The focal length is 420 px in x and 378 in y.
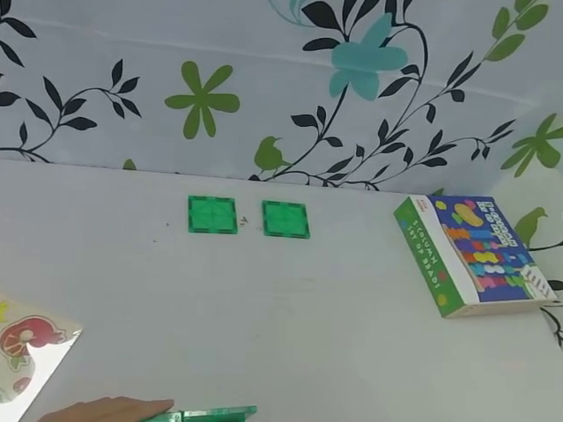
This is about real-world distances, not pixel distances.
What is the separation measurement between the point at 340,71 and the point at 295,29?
9.5 centimetres

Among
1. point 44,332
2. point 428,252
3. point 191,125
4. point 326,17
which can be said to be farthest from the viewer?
point 428,252

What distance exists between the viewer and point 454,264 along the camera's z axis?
653mm

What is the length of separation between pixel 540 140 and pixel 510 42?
24.4 cm

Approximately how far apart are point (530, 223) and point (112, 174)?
71.5 cm

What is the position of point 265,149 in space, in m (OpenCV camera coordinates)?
(-0.028, -0.109, 0.683)

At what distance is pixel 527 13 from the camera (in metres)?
0.549

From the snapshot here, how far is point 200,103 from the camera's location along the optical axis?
1.913 ft

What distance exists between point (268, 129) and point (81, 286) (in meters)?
0.362

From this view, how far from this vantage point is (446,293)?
2.123 feet

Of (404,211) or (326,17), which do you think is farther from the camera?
(404,211)

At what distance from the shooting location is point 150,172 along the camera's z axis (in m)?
0.681

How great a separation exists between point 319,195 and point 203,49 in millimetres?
342

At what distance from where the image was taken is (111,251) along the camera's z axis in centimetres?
57.2

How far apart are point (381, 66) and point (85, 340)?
54.1cm

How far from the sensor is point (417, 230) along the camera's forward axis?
0.713 m

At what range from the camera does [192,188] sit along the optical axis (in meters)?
0.683

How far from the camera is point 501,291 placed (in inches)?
25.28

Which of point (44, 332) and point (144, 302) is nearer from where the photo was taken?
point (44, 332)

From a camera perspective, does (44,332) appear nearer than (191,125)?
Yes

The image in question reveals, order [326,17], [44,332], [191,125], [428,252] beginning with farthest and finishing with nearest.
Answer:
1. [428,252]
2. [191,125]
3. [326,17]
4. [44,332]

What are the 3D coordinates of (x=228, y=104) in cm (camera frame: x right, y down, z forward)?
(-7.5, -16.6, 59.7)

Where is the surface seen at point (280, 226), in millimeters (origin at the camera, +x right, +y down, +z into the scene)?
(-3, 29, 679)
